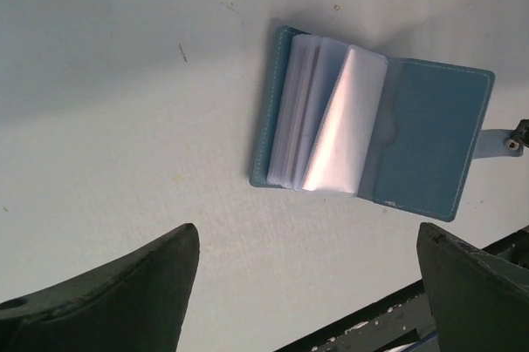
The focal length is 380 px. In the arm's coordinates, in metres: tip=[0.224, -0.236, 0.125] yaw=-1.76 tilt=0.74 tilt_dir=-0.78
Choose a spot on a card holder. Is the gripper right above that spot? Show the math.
Card holder: at (392, 156)
Going straight down, the gripper lands at: (230, 169)
Error right in the image ≈ 0.094 m
Error up in the image ≈ 0.008 m
Image right, in the arm's axes = (cos(yaw), sin(yaw)) = (cos(-1.76), sin(-1.76)) = (-0.188, -0.982)
Image up, in the arm's axes = (-sin(yaw), cos(yaw)) = (0.982, -0.188)
Move = error right × image right + error up × image up = 0.094 × (-0.188, -0.982) + 0.008 × (0.982, -0.188) = (-0.010, -0.094) m
New position = tip + move = (0.224, -0.236) + (-0.010, -0.094) = (0.214, -0.330) m
Length of the move = √((-0.010)² + (-0.094)²) = 0.095 m
Lined up (within 0.02 m)? 0.095 ≥ 0.02, so no
